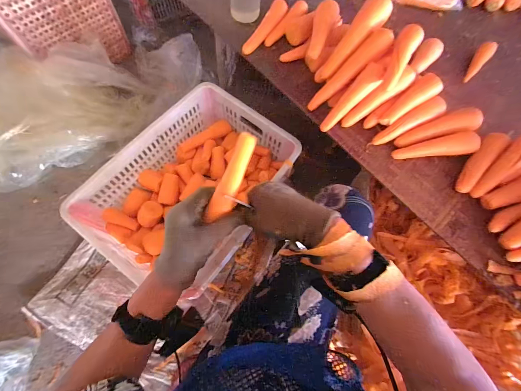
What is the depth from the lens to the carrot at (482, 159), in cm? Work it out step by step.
Opposite edges: (503, 133), (456, 191)
Physical size parallel to the image plane: about 16.8 cm
Size in pixels = sqrt((503 - 456)^2 + (191 - 133)^2) = 75 px
Focal length: about 250 px
Distance = focal length * physical size / size in pixels = 250 * 16.8 / 75 = 56.0 cm
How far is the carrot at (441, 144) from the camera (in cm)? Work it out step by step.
Opposite edges: (390, 154), (481, 139)
Physical size parallel to the image plane: about 21.0 cm
Size in pixels = sqrt((481 - 390)^2 + (154 - 139)^2) = 92 px
Distance = focal length * physical size / size in pixels = 250 * 21.0 / 92 = 57.1 cm
